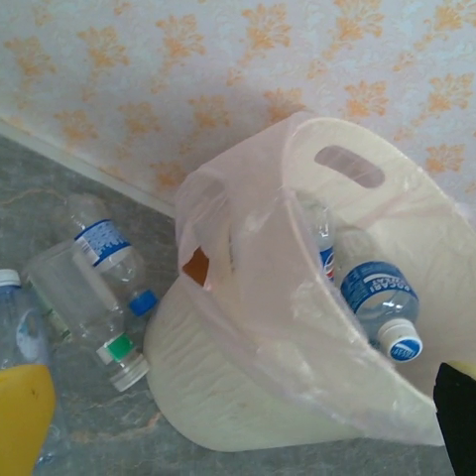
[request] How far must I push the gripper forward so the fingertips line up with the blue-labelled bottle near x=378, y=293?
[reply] 225 mm
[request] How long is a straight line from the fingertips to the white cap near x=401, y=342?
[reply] 264 mm
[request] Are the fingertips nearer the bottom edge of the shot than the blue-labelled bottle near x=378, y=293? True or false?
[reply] True
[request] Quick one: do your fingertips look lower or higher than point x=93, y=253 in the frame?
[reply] Lower
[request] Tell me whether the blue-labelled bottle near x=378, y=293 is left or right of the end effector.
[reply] Right
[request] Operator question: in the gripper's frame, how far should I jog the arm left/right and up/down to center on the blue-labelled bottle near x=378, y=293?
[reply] Right by 122 mm, down by 123 mm
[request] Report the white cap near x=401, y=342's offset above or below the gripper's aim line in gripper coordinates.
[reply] Down by 141 mm
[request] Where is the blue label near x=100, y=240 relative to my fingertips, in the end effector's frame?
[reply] Left by 158 mm, down by 120 mm, forward by 321 mm
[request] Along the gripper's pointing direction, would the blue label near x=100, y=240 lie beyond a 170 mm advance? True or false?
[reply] True
